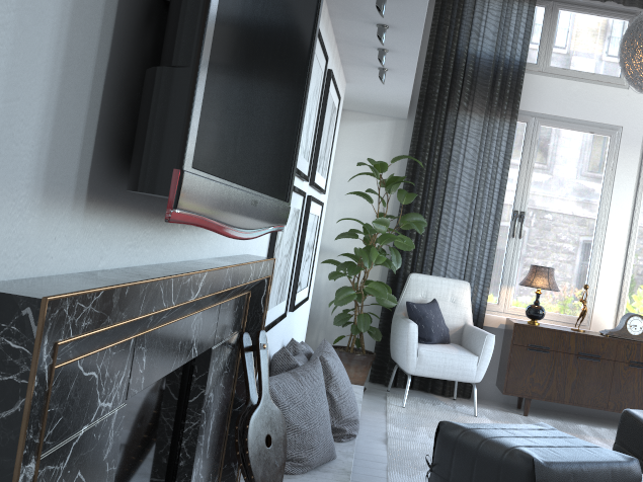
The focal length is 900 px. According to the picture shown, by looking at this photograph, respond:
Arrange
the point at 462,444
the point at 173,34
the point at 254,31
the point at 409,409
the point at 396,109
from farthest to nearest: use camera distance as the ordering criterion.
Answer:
the point at 396,109
the point at 409,409
the point at 462,444
the point at 254,31
the point at 173,34

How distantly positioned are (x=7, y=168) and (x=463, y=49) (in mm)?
5648

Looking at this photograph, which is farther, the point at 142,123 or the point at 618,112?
the point at 618,112

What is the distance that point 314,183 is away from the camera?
3996 millimetres

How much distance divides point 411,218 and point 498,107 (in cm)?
111

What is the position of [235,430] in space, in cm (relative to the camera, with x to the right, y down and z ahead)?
(-21, 48, 227)

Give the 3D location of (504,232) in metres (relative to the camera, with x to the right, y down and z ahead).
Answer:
(1.32, -0.06, 6.37)

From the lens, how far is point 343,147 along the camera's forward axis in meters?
6.43

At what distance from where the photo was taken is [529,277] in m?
5.94

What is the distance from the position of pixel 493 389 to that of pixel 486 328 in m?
0.44

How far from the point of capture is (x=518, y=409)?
6148 mm

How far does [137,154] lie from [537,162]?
555 centimetres

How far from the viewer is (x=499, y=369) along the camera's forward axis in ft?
20.3

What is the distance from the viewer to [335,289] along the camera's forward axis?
21.1ft

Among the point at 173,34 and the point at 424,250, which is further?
the point at 424,250

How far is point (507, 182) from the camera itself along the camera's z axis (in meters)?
6.37

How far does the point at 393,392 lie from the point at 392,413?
80 cm

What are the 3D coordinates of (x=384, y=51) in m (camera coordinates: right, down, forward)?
(0.29, -0.88, 4.14)

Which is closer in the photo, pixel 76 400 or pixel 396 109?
pixel 76 400

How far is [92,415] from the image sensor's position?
1181mm

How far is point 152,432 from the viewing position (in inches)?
68.9

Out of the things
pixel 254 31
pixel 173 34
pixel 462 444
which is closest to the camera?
pixel 173 34

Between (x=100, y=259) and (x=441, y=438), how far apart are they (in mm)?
2381
